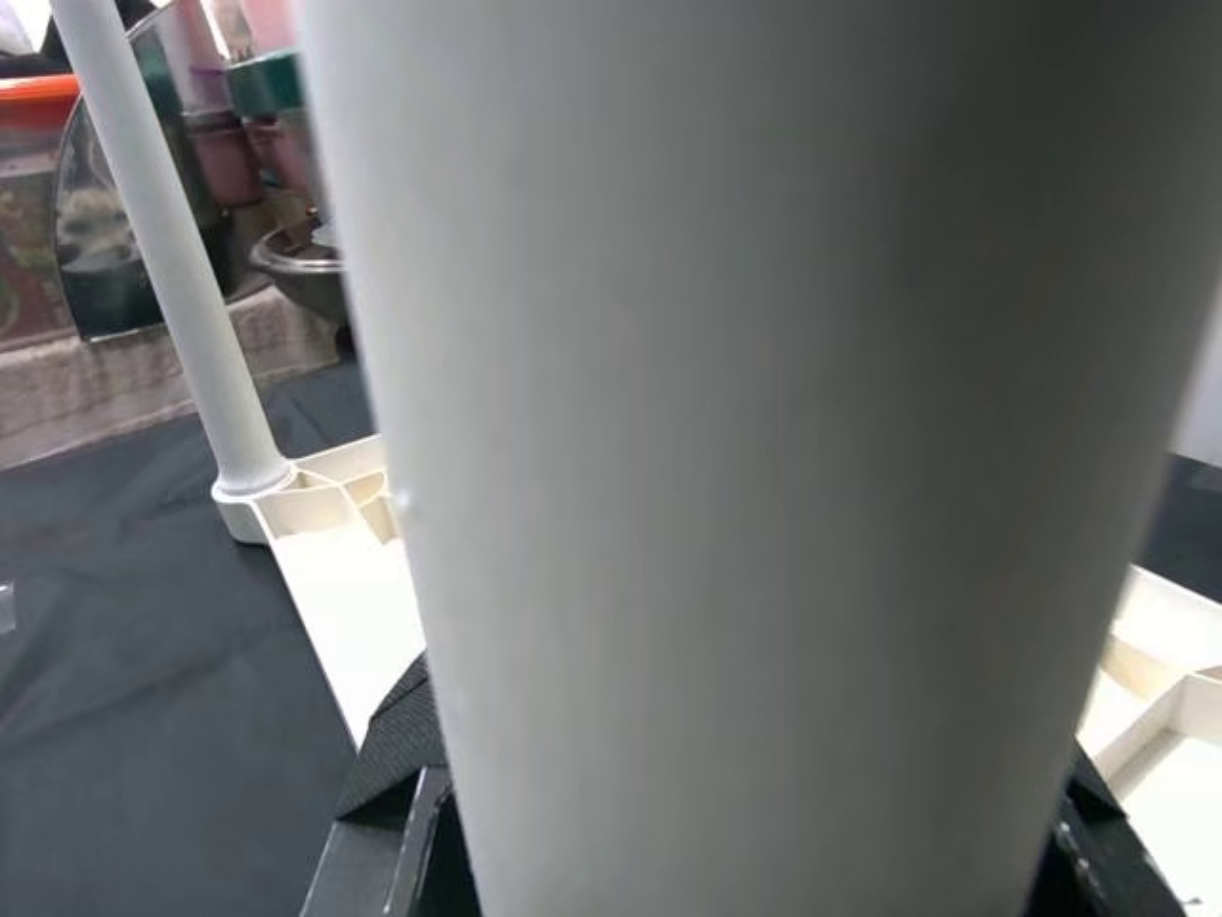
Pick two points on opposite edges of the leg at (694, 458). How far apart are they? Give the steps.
Actual size ≈ 5.5 cm
Endpoints: (390, 458), (1167, 458)
Size in pixels = 1167 - 390 = 777 px
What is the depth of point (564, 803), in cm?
6.1
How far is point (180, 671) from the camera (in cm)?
40.6
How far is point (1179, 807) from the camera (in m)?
0.263
